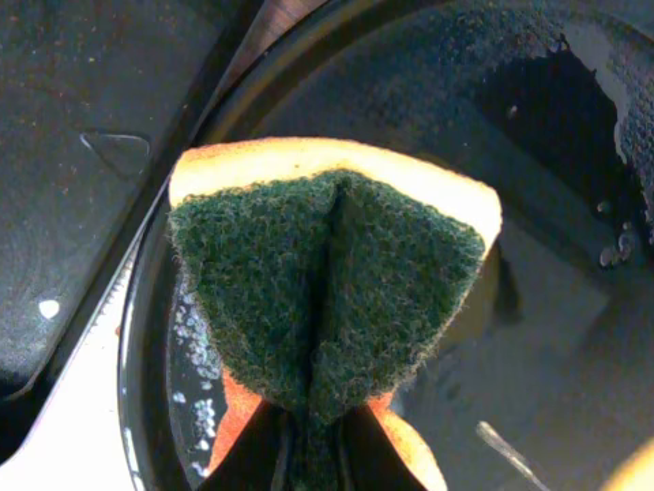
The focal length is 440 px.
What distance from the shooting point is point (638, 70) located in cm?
21.3

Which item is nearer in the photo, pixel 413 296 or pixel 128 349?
pixel 413 296

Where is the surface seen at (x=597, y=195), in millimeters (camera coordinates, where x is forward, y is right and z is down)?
(224, 135, -25)

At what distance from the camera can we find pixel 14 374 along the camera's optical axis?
0.167 meters

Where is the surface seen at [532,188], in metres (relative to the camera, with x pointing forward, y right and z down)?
(0.213, 0.097, -0.027)

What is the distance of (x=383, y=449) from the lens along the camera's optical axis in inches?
2.52

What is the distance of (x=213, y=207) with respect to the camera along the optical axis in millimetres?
67

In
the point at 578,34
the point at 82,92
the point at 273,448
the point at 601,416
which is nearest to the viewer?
the point at 273,448

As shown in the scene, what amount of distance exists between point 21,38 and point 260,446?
161mm

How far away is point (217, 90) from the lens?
0.166m

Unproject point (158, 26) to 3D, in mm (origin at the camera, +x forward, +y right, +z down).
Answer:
(157, -61, -79)

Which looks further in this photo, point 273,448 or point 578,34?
point 578,34

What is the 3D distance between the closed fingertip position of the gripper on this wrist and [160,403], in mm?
114

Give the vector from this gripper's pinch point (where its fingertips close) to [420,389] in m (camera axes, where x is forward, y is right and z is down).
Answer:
(0.120, 0.049, 0.036)

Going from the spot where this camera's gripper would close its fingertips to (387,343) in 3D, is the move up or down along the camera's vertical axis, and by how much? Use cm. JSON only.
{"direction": "up", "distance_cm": 1.8}

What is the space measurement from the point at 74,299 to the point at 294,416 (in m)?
0.133

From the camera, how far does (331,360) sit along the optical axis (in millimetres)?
73

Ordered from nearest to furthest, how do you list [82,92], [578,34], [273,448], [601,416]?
[273,448] < [82,92] < [578,34] < [601,416]

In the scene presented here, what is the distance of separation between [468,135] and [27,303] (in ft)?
0.636

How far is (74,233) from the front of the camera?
6.44 inches

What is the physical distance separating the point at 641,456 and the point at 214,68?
32.5 centimetres

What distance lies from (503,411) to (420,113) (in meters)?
0.161

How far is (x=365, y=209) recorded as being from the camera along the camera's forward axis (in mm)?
70

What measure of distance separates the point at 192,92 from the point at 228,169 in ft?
0.359

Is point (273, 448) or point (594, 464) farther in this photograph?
point (594, 464)

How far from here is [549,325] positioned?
235mm

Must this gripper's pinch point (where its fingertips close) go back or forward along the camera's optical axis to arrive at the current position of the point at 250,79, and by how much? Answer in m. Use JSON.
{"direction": "forward", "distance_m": 0.067}
